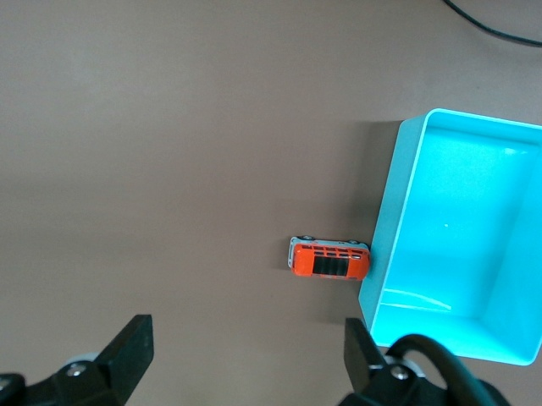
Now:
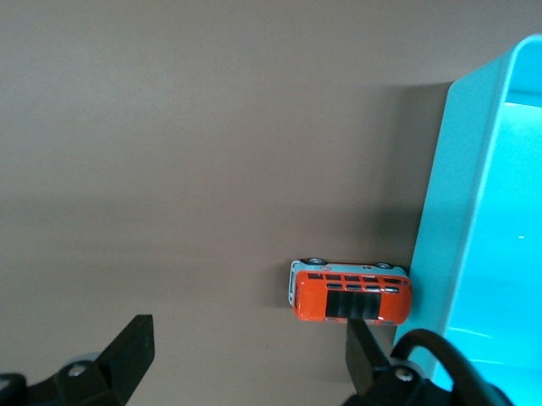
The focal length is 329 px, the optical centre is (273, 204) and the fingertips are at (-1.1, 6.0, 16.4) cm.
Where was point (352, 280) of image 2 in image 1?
[330, 250]
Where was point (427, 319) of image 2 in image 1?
[377, 276]
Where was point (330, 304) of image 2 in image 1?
[316, 265]
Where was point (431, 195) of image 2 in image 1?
[386, 196]
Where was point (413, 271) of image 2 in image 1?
[373, 247]
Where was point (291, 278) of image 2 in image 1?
[290, 249]
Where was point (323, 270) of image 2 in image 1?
[312, 243]
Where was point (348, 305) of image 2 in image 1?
[327, 266]
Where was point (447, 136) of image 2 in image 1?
[397, 157]
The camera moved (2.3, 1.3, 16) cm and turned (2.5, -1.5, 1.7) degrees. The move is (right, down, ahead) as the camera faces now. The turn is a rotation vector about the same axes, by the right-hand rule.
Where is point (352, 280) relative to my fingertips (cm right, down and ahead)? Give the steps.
In image 1: (330, 250)
Lens distortion: small
Corrected for the turn = (330, 250) rotated by (-2.5, 1.5, -1.7) degrees = (341, 263)
Parallax in y = 263 - 280 = -17 px
Pixels from centre = 263 - 204 = 59 px
Depth = (focal length * move down - pixels from centre * move ahead) / parallax = (329 * 1.3 - 59 * 16) / (-17) = (427.7 - 944) / (-17) = -516.3 / (-17) = 30.4 cm
Right of the camera = (x - centre x) * depth / focal length = (352 - 273) * 30.4 / 329 = 7.3 cm
Down from the camera = (y - centre y) * depth / focal length = (280 - 204) * 30.4 / 329 = 7.0 cm
From the fingertips = (right, down, depth) - fingertips = (7.3, 7.0, 30.4) - (-1.1, 6.0, 16.4) = (8.4, 1.0, 14.0) cm
Between the fingers? no
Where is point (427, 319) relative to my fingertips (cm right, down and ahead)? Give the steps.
In image 1: (377, 276)
Lens distortion: small
Corrected for the turn = (377, 276) rotated by (-2.5, 1.5, -1.7) degrees = (390, 289)
Parallax in x = 390 - 427 = -37 px
Pixels from centre = 390 - 273 = 117 px
Depth = (focal length * move right - pixels from centre * move ahead) / parallax = (329 * 2.3 - 117 * 16) / (-37) = (756.7 - 1872) / (-37) = -1115.3 / (-37) = 30.1 cm
Right of the camera ≈ 14.2 cm
Down from the camera ≈ 10.6 cm
From the fingertips = (right, down, depth) - fingertips = (14.2, 10.6, 30.1) - (-1.1, 6.0, 16.4) = (15.3, 4.6, 13.7) cm
Between the fingers? no
